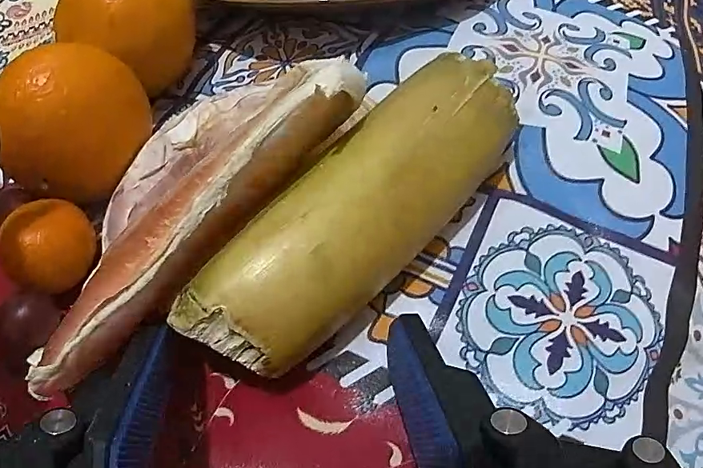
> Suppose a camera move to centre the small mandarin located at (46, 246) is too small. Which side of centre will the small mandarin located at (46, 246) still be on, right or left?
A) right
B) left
B
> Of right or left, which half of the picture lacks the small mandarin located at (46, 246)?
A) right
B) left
A
